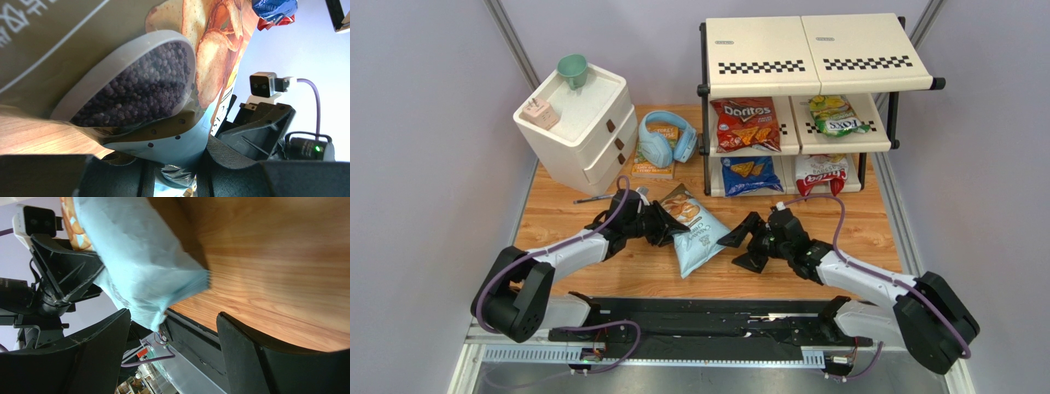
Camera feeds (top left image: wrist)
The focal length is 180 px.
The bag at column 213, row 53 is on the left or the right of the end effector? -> Right
